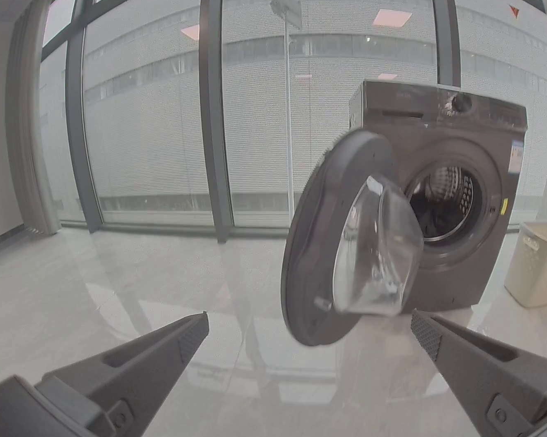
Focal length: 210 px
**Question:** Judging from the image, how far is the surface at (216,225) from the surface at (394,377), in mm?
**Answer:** 1289 mm

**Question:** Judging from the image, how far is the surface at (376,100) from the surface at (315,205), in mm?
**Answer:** 412 mm

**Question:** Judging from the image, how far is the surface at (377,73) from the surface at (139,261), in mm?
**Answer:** 1905 mm

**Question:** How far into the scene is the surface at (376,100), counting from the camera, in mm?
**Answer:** 470 mm

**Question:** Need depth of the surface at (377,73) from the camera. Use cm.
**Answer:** 101.4 cm

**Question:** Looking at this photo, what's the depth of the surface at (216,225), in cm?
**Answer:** 145.3 cm

